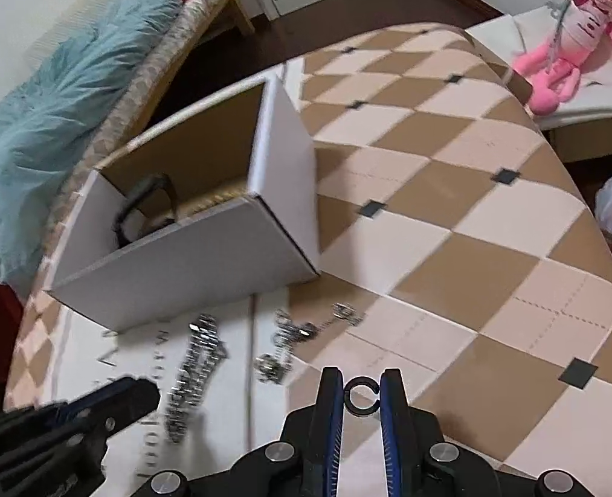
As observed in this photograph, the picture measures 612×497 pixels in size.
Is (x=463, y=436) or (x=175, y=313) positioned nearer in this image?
(x=463, y=436)

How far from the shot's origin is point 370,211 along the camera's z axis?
0.223 m

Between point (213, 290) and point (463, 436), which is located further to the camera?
point (213, 290)

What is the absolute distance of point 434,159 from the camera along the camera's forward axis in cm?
22.5

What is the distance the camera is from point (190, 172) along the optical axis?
29.5 centimetres

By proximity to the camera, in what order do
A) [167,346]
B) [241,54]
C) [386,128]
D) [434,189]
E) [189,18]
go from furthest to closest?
[241,54]
[189,18]
[386,128]
[167,346]
[434,189]

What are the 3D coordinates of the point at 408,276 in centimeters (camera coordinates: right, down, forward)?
(5.3, 1.4, 18.6)

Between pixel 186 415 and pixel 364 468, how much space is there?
0.110 metres

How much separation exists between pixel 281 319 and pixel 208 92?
1789mm

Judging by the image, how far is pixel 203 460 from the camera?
6.88 inches

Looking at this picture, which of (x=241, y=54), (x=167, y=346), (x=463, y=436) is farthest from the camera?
(x=241, y=54)

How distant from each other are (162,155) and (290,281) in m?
0.158

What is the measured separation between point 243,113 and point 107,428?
214 mm

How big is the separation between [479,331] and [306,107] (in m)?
0.253

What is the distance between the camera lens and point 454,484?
60mm

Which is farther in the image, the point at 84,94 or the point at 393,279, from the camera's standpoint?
the point at 84,94

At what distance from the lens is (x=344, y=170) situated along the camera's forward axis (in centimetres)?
25.3

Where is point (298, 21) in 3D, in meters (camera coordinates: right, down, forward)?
(-0.092, -1.341, 1.910)

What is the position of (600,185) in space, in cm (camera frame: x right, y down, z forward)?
(61.1, -15.3, 60.1)

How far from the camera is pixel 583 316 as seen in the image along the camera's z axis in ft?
0.438

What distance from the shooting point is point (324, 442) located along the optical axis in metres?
0.078

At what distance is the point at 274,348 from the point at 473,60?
0.286m

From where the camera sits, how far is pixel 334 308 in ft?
0.636
